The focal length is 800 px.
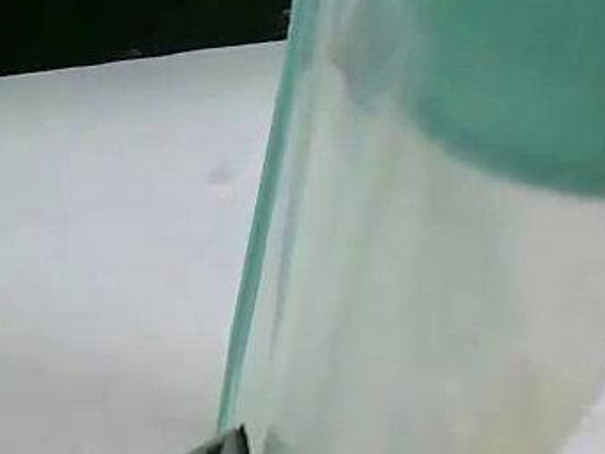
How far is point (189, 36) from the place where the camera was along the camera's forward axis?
603 millimetres

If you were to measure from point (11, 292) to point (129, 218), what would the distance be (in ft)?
0.203

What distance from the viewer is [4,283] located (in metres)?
0.330

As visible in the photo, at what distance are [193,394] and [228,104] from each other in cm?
19.3

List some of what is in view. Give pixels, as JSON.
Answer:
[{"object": "pouch", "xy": [443, 330]}]

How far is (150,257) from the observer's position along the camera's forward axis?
0.341 meters

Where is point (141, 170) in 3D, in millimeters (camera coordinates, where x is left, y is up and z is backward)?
(77, 27, -388)

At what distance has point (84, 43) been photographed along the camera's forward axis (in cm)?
60.6

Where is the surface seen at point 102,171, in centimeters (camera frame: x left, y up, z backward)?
(9.6, 2.6, -38.7)

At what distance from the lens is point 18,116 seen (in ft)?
1.386

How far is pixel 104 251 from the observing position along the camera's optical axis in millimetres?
344

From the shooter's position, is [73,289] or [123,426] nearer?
[123,426]

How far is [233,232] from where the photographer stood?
353mm

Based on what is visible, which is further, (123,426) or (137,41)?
(137,41)

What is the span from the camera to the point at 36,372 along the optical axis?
0.964ft

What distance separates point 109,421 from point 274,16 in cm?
40.3

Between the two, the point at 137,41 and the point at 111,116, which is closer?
the point at 111,116

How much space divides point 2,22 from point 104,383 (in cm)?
41.2
